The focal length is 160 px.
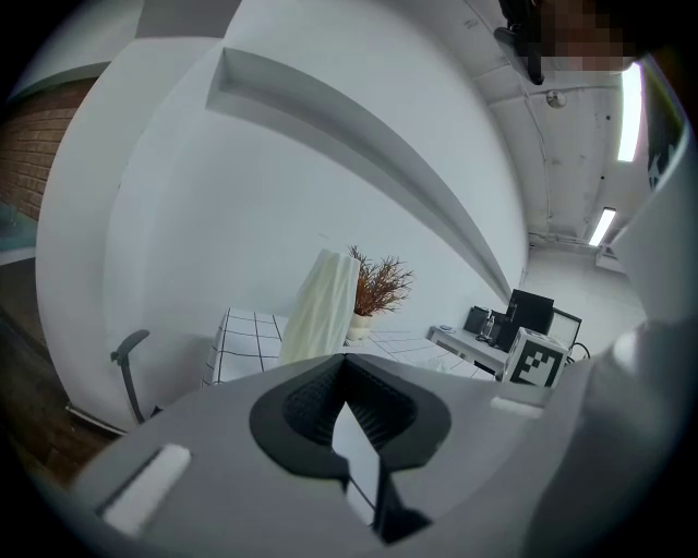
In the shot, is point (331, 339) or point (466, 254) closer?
point (331, 339)

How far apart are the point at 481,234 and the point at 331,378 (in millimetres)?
1357

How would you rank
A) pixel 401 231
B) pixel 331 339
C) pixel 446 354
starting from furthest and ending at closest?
pixel 401 231
pixel 446 354
pixel 331 339

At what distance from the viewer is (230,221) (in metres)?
0.446

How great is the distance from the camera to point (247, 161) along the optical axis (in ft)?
1.386

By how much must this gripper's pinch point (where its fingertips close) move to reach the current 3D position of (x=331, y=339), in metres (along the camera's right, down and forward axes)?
(-0.025, 0.015, 0.059)

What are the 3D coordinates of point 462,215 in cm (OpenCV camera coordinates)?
(70.4, -37.1, 84.6)

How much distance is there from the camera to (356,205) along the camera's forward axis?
25.21 inches

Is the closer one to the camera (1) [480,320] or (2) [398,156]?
(2) [398,156]

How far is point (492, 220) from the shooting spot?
103.4 centimetres

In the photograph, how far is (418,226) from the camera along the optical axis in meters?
0.839

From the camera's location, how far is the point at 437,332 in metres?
1.096

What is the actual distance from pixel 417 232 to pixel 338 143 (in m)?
0.586

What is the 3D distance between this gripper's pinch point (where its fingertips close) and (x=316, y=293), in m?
0.077

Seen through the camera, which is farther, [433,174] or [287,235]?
[433,174]

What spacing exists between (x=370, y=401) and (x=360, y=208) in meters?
0.677

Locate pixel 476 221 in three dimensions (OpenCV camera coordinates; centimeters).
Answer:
(82.9, -35.1, 87.2)

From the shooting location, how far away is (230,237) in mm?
456

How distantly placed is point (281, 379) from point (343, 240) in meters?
0.611

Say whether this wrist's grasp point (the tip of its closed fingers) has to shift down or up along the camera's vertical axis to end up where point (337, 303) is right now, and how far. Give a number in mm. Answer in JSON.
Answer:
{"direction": "up", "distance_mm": 25}

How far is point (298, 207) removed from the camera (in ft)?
1.767

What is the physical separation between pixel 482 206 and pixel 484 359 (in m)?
1.013

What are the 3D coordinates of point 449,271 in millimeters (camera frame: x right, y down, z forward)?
(761, -31, 1103)

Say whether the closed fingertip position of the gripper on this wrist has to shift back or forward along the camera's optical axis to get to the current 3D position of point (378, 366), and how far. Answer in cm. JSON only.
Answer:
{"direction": "back", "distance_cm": 2.6}

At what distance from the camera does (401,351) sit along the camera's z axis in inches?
19.34

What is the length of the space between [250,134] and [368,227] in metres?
0.569

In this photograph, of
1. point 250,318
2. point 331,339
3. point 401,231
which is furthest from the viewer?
point 401,231
